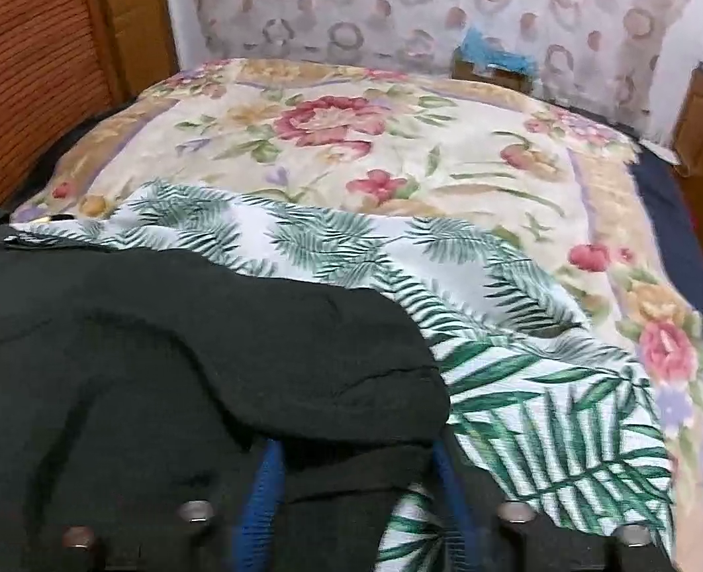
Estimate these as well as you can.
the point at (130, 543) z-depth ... 2 in
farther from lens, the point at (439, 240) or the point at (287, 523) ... The point at (439, 240)
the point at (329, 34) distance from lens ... 64 in
